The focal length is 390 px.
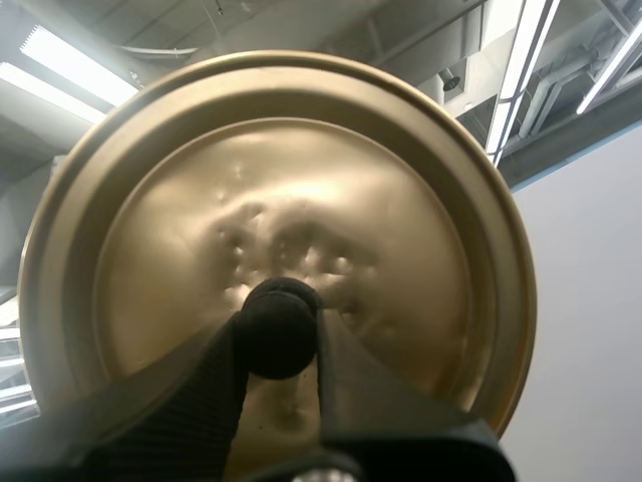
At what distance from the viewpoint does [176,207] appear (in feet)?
0.470

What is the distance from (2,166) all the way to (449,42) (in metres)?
3.212

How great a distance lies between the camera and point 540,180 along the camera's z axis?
1.618 ft

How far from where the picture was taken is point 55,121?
240.6cm

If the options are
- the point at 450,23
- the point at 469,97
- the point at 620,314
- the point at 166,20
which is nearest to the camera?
the point at 620,314

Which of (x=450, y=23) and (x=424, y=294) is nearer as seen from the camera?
(x=424, y=294)

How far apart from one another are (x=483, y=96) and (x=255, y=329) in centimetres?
431.8

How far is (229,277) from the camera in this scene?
143 mm

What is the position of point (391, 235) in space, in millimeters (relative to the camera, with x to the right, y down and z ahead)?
(23, -2, 143)

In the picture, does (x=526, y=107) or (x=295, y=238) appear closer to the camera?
(x=295, y=238)

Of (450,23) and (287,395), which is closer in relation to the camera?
(287,395)

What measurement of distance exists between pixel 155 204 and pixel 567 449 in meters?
0.519

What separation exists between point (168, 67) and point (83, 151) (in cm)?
242.2

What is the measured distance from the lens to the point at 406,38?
2.531 m

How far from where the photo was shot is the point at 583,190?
1.553 feet

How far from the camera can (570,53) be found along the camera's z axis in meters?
3.737

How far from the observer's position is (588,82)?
4356 millimetres

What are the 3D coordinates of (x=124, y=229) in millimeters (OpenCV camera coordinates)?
(-75, -4, 143)

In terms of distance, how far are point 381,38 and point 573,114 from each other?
3561 millimetres

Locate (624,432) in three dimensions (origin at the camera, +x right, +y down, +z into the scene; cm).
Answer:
(32.9, 21.4, 43.0)

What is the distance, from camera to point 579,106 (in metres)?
4.592

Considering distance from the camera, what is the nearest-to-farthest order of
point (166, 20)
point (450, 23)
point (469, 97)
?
point (166, 20), point (450, 23), point (469, 97)

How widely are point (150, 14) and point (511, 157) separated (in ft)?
14.529
